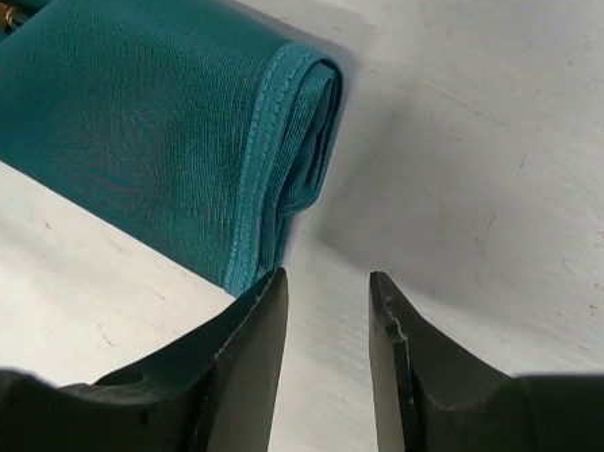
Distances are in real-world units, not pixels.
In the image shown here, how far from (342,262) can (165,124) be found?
0.221 feet

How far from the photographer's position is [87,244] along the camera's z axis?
221 millimetres

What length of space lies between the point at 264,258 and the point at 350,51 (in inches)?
2.45

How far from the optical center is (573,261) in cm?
13.5

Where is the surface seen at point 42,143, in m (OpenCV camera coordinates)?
(-0.080, -0.026, 0.171)

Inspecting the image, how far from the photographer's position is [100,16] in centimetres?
13.9

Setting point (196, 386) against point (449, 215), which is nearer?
point (196, 386)

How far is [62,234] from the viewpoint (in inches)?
8.86

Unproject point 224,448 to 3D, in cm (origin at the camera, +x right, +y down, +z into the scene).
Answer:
(-1.2, 3.4, 8.1)

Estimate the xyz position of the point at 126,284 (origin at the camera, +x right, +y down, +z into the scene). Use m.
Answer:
(-0.071, 0.024, 0.221)

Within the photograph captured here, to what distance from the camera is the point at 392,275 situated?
0.163 metres

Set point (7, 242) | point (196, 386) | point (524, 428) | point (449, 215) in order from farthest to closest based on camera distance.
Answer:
point (7, 242), point (449, 215), point (196, 386), point (524, 428)

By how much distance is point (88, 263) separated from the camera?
226 millimetres

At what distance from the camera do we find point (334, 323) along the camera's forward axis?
0.593ft

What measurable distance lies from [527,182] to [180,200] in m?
0.095

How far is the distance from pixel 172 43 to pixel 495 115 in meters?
0.081

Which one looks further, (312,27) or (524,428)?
(312,27)

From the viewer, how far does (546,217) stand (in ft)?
0.439

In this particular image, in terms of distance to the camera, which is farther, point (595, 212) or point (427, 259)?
point (427, 259)

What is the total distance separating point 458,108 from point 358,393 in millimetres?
109

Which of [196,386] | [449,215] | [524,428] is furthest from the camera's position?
[449,215]

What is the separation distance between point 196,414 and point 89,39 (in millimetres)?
113

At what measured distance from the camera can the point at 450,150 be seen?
5.44 inches
